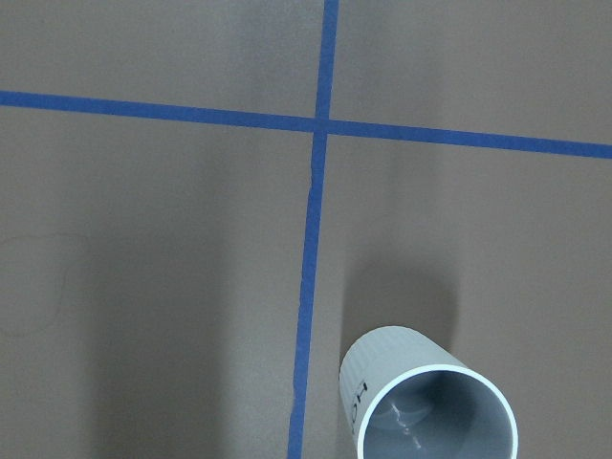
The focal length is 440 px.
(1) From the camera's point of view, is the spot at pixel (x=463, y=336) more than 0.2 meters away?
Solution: Yes
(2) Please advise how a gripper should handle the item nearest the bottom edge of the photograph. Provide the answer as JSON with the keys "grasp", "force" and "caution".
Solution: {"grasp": "pinch the wall at the rim, with one finger inside and one outside", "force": "gentle", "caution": "avoid tipping or knocking it over"}
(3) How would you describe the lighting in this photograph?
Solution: Dim, with soft shadows
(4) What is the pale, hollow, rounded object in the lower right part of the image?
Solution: It appears to be a white cup with its open end visible.
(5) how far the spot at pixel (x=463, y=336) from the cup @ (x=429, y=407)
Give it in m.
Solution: 0.06 meters
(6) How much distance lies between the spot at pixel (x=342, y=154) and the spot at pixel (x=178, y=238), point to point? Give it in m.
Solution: 0.13 meters
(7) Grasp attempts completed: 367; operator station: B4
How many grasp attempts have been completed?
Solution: 367 grasp attempts
